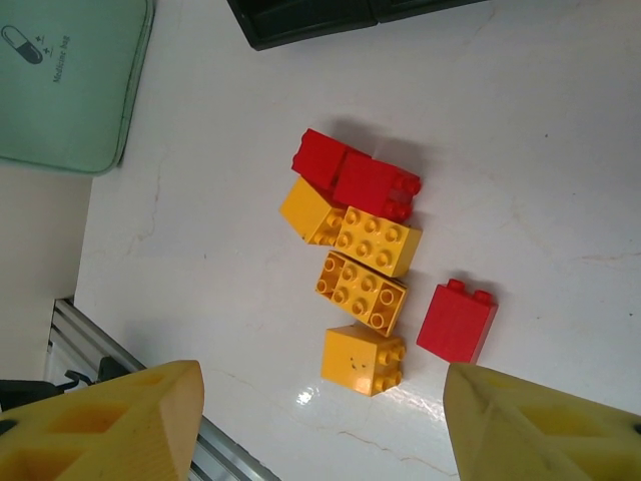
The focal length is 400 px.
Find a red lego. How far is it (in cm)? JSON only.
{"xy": [457, 323], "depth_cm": 21.5}
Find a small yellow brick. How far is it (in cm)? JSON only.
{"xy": [379, 243], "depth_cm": 24.6}
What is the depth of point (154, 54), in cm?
49.5
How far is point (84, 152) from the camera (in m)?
0.49
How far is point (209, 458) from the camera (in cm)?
37.0
